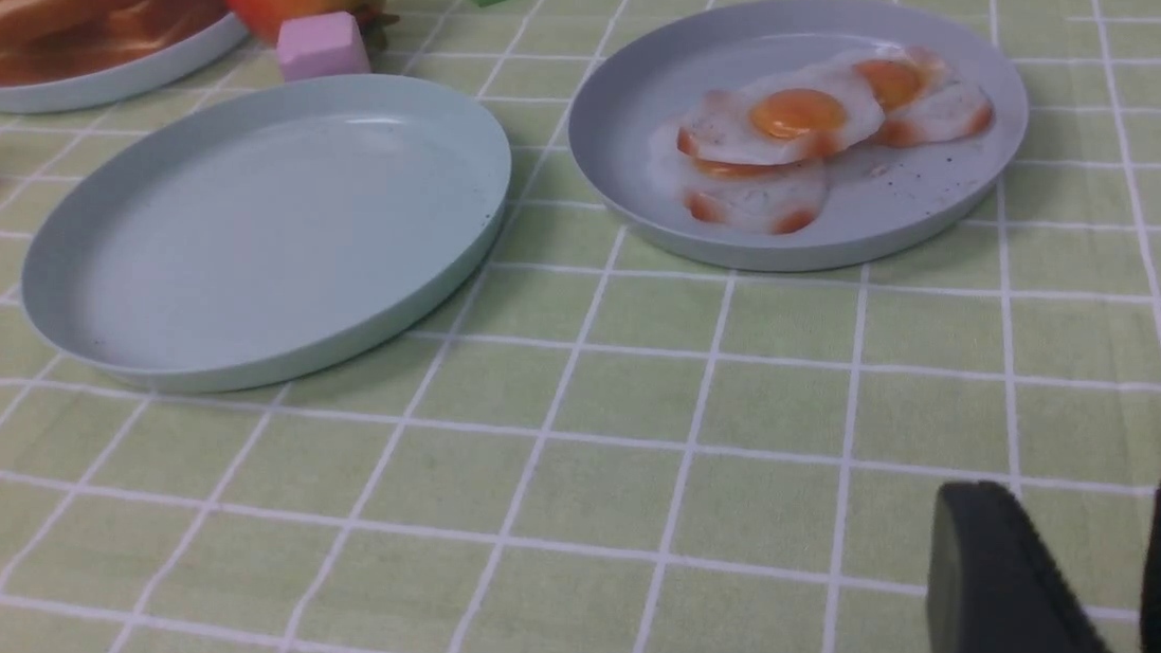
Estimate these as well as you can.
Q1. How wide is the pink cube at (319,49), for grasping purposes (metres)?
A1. 0.039 metres.

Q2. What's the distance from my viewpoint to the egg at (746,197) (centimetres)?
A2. 37.2 centimetres.

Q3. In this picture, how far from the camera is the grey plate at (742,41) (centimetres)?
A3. 46.5 centimetres.

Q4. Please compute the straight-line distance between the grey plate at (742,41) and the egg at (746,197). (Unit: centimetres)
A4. 12.8 centimetres.

